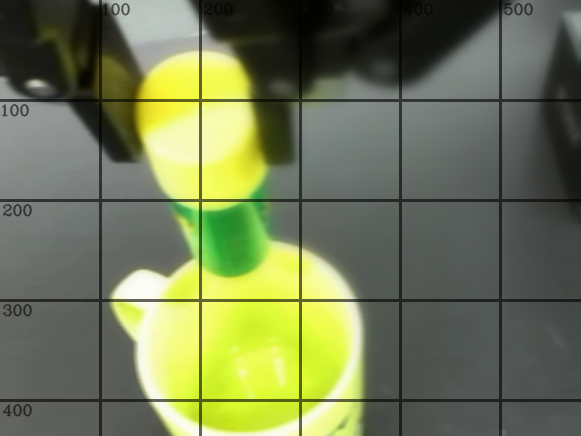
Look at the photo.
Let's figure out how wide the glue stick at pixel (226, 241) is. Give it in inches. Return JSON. {"result_in": 1.0}
